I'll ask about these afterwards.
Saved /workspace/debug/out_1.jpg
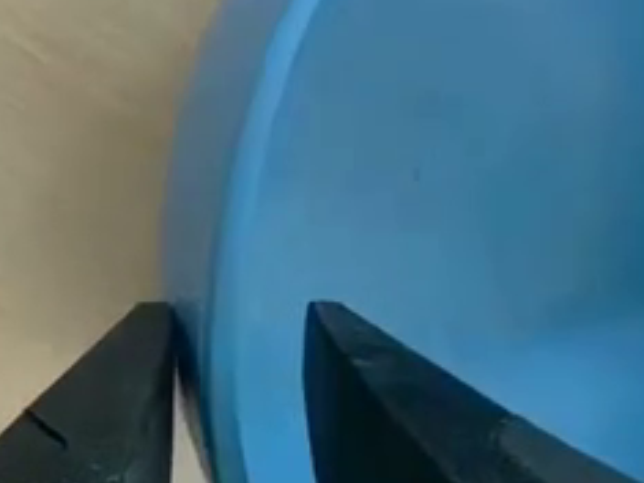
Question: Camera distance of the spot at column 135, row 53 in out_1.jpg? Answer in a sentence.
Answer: Its depth is about 15.3 centimeters.

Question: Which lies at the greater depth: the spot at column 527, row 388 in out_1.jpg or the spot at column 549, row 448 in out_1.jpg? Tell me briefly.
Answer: The spot at column 527, row 388 in out_1.jpg, I'd say.

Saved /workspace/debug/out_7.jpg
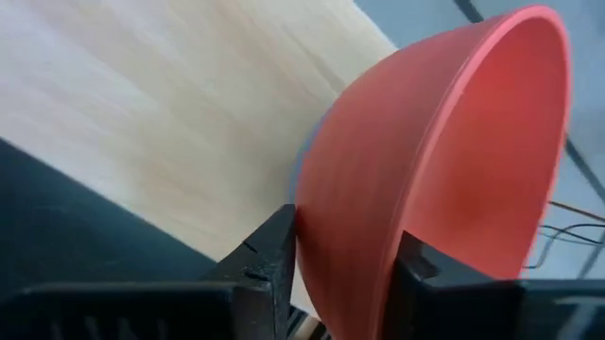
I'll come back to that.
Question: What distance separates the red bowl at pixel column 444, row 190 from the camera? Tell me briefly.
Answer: Roughly 17.5 centimeters from the viewpoint.

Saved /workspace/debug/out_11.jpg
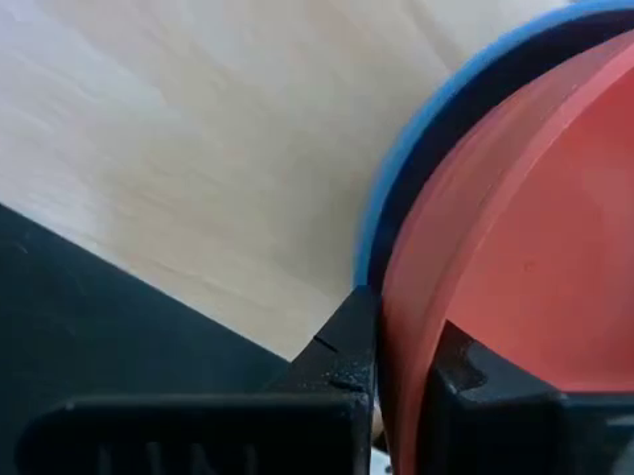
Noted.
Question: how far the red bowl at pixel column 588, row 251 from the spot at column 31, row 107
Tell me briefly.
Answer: Straight line: 18.5 centimeters.

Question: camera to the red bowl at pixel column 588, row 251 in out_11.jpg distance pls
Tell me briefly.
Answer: Around 12.6 centimeters.

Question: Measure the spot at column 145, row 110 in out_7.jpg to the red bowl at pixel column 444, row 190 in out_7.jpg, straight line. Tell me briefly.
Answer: About 17.9 centimeters apart.

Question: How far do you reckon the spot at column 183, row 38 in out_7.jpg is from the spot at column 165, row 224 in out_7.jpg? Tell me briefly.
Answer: About 11.3 centimeters apart.

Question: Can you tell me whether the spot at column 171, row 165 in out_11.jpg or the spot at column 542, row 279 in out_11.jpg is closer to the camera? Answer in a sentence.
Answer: That would be the spot at column 542, row 279 in out_11.jpg.

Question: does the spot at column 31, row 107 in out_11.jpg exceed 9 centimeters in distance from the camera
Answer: Yes.

